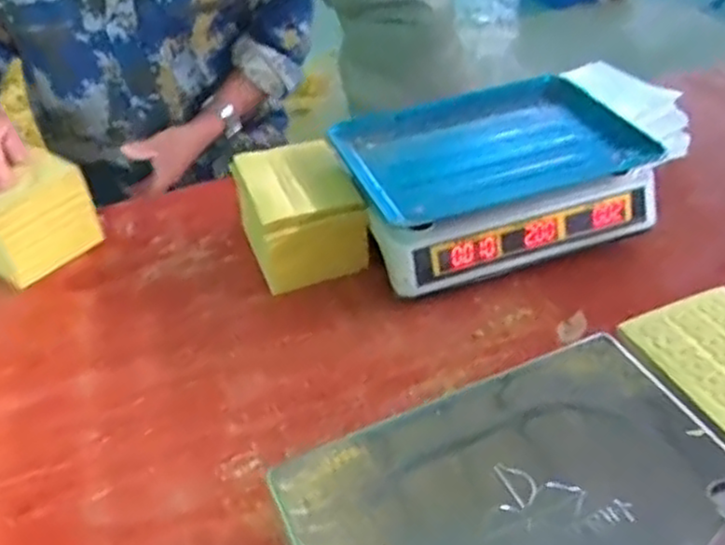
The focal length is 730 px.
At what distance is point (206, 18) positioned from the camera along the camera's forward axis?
3.321 ft

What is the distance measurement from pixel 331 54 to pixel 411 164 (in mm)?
1992

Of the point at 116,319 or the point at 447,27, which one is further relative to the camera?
the point at 447,27

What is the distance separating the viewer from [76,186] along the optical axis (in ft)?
2.89

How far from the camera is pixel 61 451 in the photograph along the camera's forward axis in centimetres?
67.2

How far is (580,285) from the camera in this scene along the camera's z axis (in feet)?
2.71

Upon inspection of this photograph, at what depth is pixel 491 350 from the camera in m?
0.74

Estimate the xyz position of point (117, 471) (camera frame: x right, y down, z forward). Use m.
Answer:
(-0.219, 0.178, 0.652)

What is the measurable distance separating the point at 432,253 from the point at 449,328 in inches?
3.16

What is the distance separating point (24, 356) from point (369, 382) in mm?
371

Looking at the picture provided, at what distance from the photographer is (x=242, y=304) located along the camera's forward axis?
804mm

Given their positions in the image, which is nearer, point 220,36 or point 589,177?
point 589,177

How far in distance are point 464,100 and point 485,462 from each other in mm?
553

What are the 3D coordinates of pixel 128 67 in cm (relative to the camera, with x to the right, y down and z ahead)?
(-33.1, -28.9, 103.2)

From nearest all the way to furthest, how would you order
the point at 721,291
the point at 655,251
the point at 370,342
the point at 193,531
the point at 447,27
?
1. the point at 193,531
2. the point at 721,291
3. the point at 370,342
4. the point at 655,251
5. the point at 447,27

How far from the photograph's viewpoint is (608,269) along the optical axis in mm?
825

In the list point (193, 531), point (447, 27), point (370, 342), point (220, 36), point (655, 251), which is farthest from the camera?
point (447, 27)

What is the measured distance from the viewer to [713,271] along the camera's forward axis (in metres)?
0.84

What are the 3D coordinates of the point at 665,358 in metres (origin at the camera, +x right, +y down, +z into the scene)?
(0.259, 0.073, 0.622)

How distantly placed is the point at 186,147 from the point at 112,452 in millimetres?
551

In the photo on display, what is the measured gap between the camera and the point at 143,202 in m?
1.02

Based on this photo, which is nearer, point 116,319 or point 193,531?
point 193,531

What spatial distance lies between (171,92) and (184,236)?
0.881 ft
